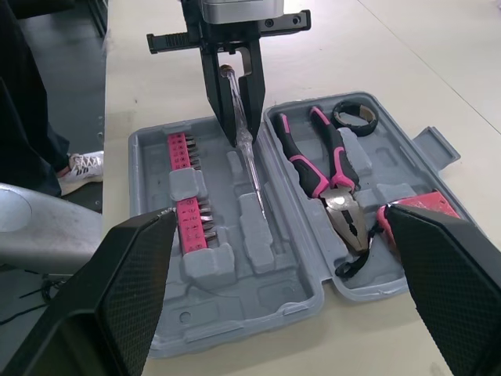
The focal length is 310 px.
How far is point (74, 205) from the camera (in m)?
0.415
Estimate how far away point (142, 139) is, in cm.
28.5
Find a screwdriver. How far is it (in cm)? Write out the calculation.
Position in the image: (244, 137)
Edge pixels: (228, 65), (256, 194)
Apparent size = √((256 − 228)² + (194 − 65)²) = 132 px
Physical size ≈ 10.5 cm
Depth = focal length × physical size / apparent size = 310 × 10.5 / 132 = 24.7 cm
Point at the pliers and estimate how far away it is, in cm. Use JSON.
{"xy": [334, 191], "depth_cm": 24.4}
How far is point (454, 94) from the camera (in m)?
0.350
